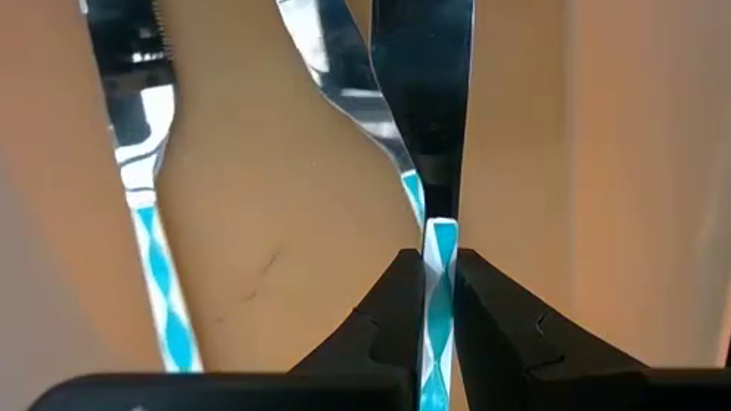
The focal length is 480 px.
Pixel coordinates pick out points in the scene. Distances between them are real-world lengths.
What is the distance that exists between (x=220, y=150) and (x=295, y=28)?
4.4 centimetres

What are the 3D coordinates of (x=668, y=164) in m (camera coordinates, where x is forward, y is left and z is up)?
(0.145, -0.097, 0.013)

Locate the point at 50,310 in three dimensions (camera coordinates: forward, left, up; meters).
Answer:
(0.184, 0.115, -0.038)

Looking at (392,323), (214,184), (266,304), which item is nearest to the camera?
(392,323)

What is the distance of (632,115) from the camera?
13.8cm

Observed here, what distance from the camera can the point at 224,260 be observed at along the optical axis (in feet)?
0.551

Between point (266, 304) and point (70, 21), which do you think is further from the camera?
point (266, 304)

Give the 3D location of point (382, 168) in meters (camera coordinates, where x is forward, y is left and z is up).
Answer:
(0.151, -0.006, 0.012)

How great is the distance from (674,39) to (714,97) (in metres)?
0.024

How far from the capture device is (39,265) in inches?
6.91

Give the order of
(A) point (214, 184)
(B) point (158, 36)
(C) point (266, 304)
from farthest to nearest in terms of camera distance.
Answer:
(C) point (266, 304), (A) point (214, 184), (B) point (158, 36)

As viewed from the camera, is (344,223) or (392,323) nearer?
(392,323)

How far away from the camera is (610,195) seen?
0.492 ft

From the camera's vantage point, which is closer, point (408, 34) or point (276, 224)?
point (408, 34)

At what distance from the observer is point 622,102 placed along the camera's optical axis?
13.6 centimetres

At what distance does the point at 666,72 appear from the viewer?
0.431ft

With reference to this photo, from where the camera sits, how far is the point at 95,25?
13.3 cm

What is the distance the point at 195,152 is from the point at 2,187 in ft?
0.223

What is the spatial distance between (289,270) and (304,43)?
77mm

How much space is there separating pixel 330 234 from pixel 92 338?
0.103 m

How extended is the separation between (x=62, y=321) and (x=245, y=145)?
0.344ft

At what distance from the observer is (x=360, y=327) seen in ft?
0.231

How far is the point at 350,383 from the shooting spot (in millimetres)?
35
